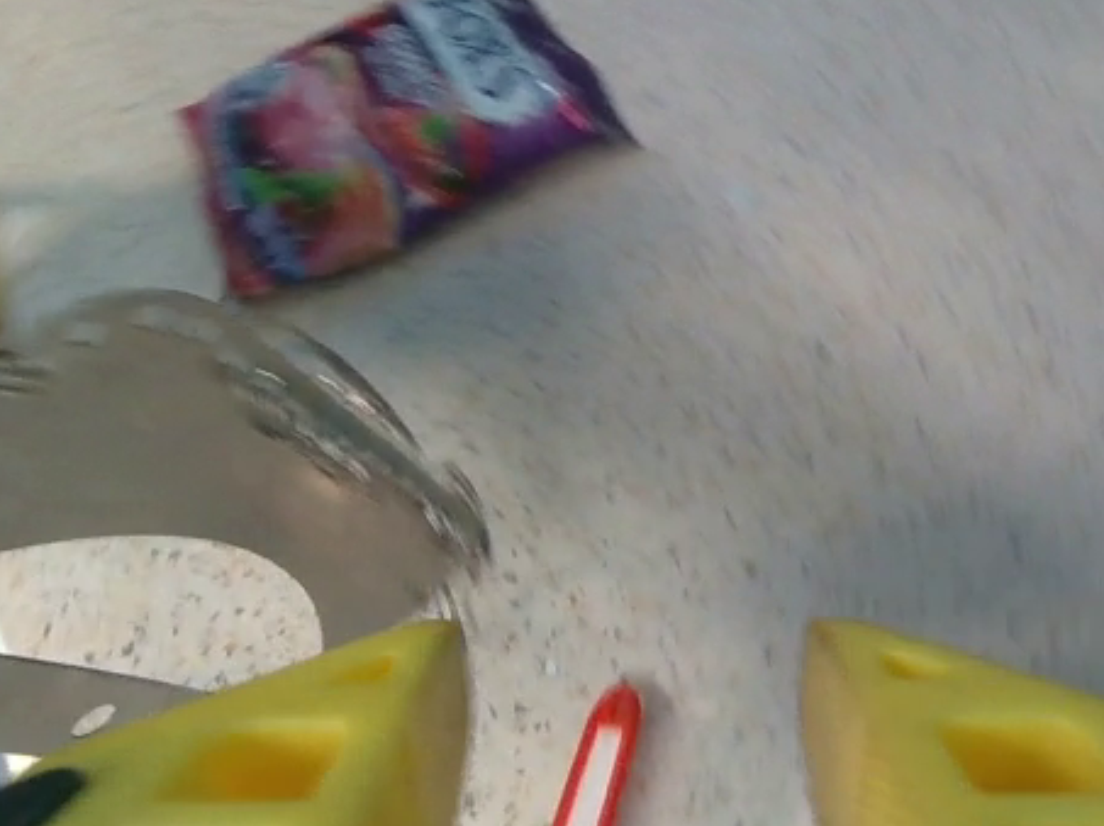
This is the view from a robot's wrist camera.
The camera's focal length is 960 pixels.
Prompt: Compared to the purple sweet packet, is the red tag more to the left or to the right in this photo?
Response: Right.

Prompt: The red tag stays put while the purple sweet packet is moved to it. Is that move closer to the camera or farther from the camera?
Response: Closer.

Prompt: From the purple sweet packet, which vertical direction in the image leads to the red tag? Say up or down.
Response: Down.

